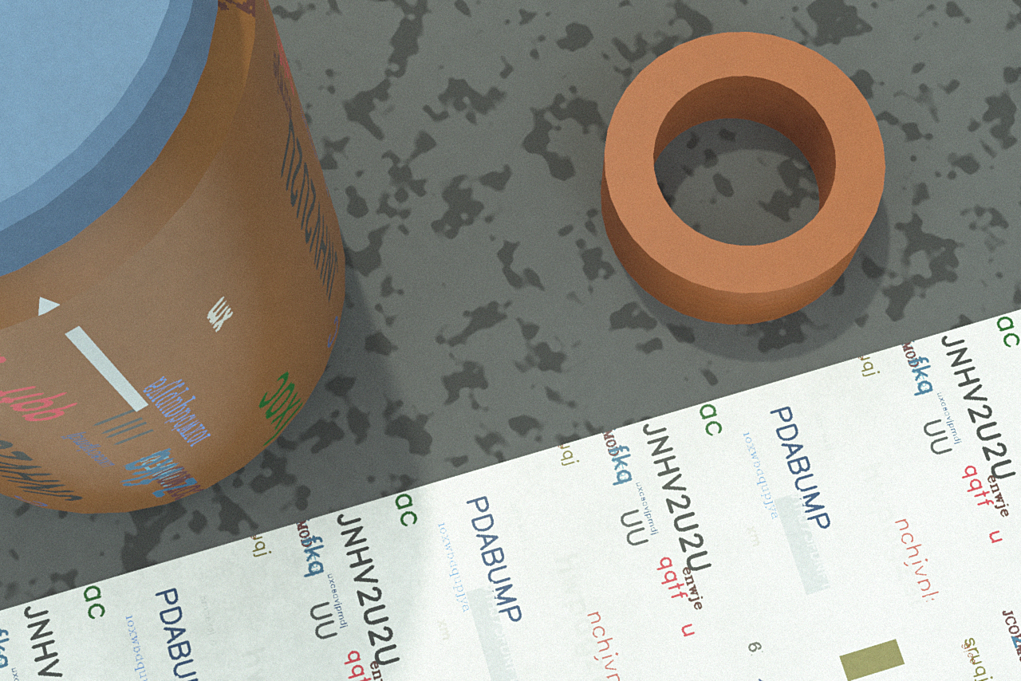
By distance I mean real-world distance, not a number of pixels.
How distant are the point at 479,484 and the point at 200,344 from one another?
0.262ft

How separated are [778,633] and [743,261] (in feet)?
0.21

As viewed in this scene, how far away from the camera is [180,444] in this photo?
0.28m

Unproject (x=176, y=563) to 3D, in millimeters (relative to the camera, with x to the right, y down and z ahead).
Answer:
(-59, 39, 310)

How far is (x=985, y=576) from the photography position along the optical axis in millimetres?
307

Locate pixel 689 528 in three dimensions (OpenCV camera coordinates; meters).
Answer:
(0.032, 0.033, 0.310)

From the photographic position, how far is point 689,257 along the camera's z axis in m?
0.30

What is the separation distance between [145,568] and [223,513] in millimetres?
17

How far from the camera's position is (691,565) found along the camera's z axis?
0.31m

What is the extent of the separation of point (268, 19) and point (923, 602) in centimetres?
15.5

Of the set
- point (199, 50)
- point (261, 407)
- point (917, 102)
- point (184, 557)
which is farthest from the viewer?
point (917, 102)

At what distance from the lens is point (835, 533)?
0.31 meters

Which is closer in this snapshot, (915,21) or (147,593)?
(147,593)

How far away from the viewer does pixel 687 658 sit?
0.30 meters

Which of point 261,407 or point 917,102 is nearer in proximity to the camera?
point 261,407

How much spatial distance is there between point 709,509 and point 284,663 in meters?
0.08

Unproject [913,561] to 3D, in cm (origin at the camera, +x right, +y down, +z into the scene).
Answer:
(7.0, 3.9, 30.8)

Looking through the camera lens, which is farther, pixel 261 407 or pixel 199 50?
pixel 261 407

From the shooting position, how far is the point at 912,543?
30.9 cm

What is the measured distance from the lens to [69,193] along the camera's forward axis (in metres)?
0.19

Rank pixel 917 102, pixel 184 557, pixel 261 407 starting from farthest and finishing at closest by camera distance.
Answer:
pixel 917 102, pixel 184 557, pixel 261 407

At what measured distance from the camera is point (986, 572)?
307mm

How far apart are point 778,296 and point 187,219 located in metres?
0.13
